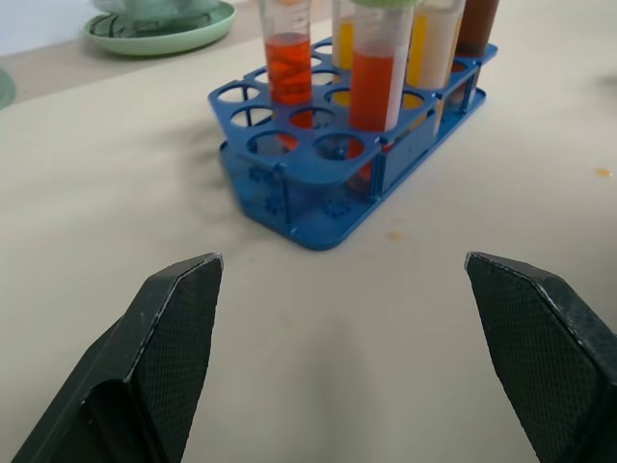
I need to know: is the spot at pixel (327,337) nearer the camera than the rack seen at (319,231) is? Reply YES or NO.
YES
what depth is the spot at pixel (384,163) at
Roughly is fine.
Around 8 inches
What's the camera depth reading for the spot at pixel (245,179)? Roughly is fine.
Around 10 inches
Depth reading at the spot at pixel (282,103)? Roughly is fine.
Around 9 inches
So how far away from us is the spot at pixel (252,148) in this picture? Roughly is fine.
Around 8 inches
distance from camera to the spot at pixel (603,186)? Roughly is fine.
Around 9 inches
The spot at pixel (603,186) to the rack seen at (319,231), how far? Roughly is fine.
Around 7 inches
